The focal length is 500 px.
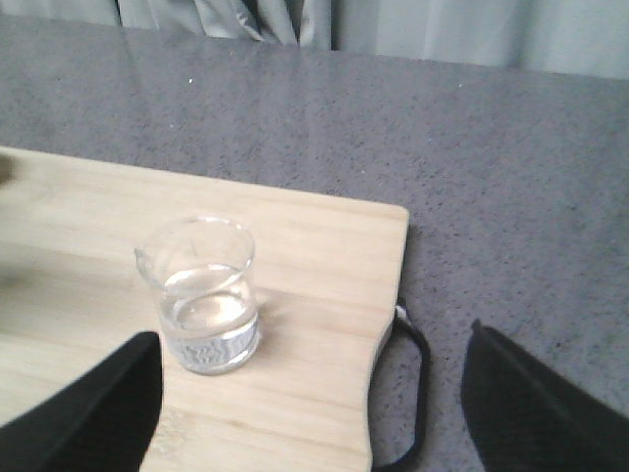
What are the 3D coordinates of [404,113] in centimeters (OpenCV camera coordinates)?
(8.7, -11.9, 48.2)

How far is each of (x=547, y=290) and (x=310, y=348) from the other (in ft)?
0.51

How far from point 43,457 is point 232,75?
1.727ft

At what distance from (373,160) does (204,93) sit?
8.07 inches

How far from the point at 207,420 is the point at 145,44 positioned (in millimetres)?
529

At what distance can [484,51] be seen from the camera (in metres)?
0.57

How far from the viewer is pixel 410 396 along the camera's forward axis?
0.808 feet

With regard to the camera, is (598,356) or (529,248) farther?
(529,248)

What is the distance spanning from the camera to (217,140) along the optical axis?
440 mm

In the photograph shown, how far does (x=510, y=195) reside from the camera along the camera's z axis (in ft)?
1.24

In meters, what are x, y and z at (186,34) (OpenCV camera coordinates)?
(-0.163, -0.258, 0.644)

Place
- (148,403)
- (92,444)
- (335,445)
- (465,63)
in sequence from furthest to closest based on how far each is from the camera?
(465,63)
(335,445)
(148,403)
(92,444)

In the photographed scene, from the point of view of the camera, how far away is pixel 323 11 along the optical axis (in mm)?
584

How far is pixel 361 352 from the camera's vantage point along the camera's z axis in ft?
0.80

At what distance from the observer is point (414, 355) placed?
0.26 metres

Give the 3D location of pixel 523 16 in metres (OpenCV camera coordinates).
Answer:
(0.229, -0.240, 0.547)

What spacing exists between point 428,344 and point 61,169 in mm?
287

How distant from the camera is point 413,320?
0.931 feet

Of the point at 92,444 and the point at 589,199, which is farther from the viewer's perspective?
the point at 589,199

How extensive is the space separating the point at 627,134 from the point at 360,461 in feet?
1.33

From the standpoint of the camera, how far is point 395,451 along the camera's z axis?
225 millimetres

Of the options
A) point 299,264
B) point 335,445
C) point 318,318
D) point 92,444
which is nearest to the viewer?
point 92,444

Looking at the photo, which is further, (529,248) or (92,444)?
(529,248)
